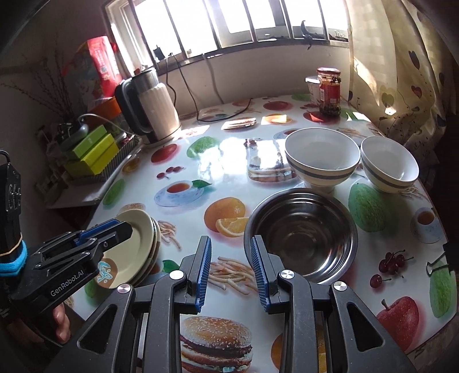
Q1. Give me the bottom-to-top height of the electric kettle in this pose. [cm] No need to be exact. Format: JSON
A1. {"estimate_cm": 22}

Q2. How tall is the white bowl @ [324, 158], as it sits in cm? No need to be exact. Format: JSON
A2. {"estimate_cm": 7}

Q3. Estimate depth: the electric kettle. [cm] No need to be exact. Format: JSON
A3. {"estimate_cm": 41}

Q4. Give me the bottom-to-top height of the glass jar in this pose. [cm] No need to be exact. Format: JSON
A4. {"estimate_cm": 13}

